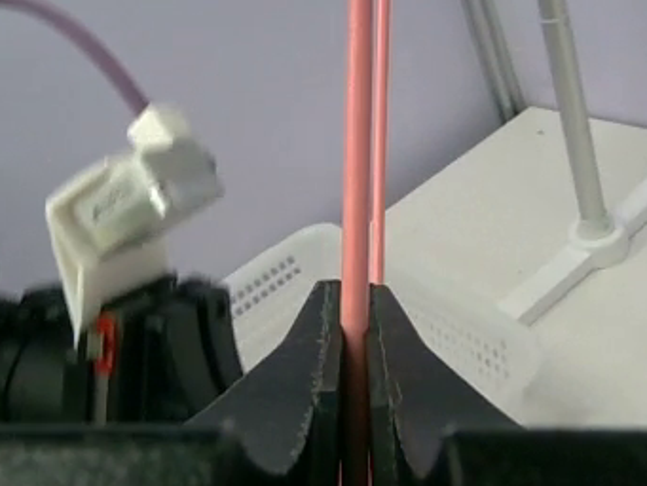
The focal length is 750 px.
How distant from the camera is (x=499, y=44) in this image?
0.997m

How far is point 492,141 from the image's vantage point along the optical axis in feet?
3.262

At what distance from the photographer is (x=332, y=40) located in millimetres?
896

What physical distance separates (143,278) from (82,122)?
548mm

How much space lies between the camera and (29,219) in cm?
79.0

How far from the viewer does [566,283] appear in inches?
27.45

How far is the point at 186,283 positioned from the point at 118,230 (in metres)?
0.044

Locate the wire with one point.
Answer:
[363,27]

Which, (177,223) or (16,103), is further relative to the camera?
(16,103)

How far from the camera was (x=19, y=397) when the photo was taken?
0.289 metres

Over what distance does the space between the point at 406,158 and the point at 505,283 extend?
311 millimetres

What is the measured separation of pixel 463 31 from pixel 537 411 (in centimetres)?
57.1

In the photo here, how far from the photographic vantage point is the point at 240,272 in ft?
2.482

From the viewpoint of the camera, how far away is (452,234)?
85.7 centimetres

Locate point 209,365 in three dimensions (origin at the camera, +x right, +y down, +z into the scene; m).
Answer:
(-0.044, 0.048, 0.298)

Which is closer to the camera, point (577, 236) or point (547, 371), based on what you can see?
point (547, 371)

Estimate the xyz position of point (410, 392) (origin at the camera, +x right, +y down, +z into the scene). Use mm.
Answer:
(11, 18, 91)

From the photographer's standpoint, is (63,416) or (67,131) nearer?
(63,416)
